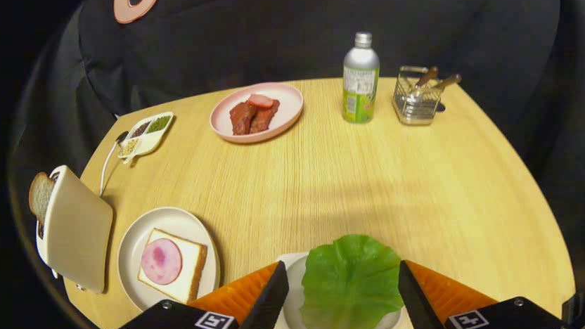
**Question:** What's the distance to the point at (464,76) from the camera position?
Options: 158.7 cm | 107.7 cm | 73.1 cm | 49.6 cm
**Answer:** 49.6 cm

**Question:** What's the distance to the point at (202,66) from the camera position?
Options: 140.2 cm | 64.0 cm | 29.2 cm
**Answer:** 64.0 cm

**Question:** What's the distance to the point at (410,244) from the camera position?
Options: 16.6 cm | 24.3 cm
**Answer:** 24.3 cm

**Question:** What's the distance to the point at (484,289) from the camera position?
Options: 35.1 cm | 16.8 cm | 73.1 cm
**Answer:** 16.8 cm

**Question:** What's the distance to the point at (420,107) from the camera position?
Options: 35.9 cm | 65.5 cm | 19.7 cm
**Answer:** 35.9 cm

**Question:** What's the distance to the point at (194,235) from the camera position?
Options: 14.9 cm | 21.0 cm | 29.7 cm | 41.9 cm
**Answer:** 29.7 cm

